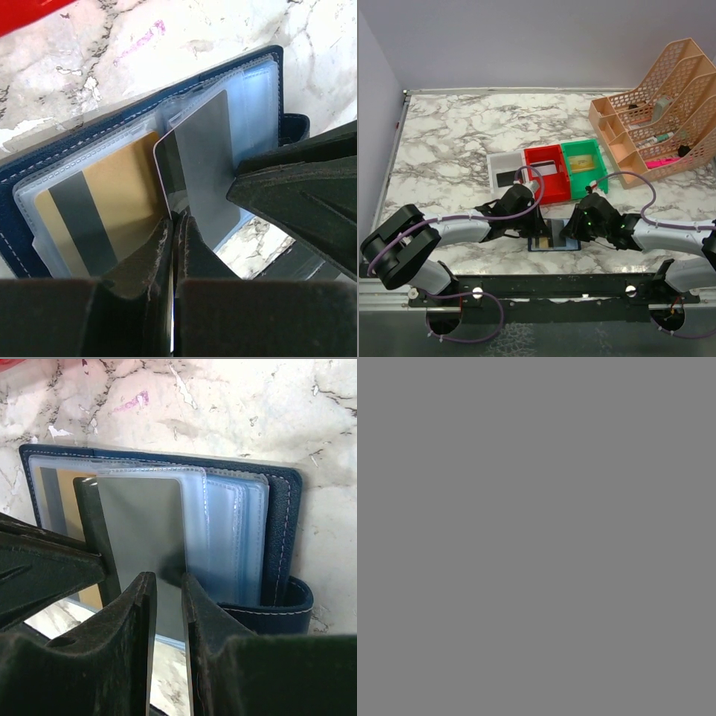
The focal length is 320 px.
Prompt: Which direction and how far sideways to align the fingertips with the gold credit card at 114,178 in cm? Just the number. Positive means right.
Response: -2.4

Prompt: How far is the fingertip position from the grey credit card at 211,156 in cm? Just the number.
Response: 3.6

